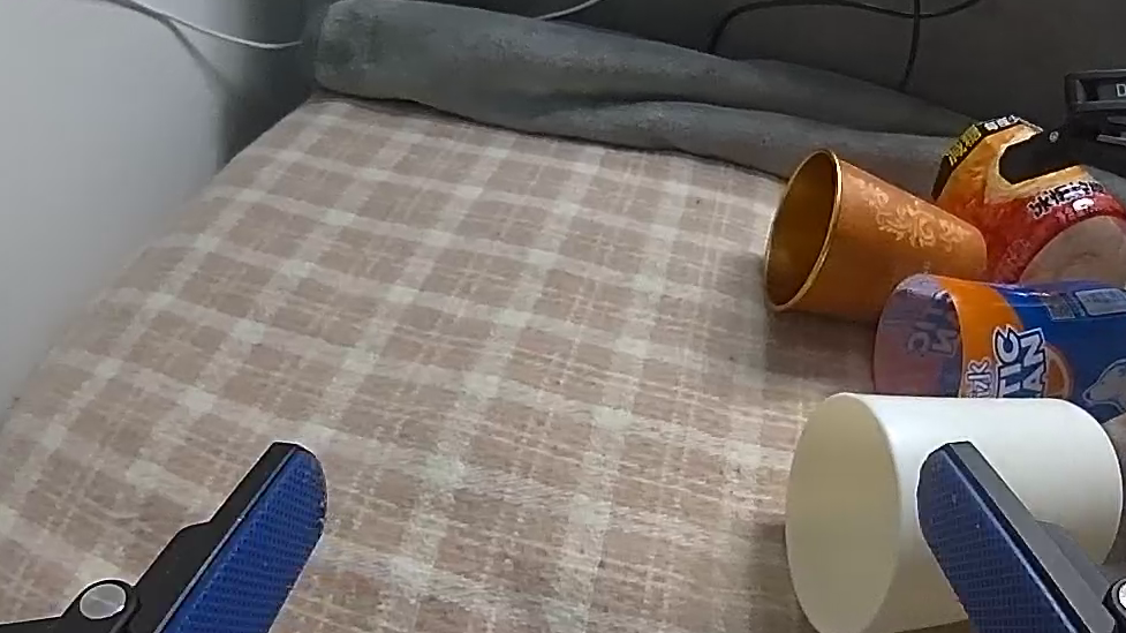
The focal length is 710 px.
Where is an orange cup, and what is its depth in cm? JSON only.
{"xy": [851, 233], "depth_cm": 26.0}
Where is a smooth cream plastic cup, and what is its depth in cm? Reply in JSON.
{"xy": [863, 572], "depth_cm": 16.4}
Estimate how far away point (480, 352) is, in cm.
25.7
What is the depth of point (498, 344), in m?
0.26
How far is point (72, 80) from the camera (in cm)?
24.7
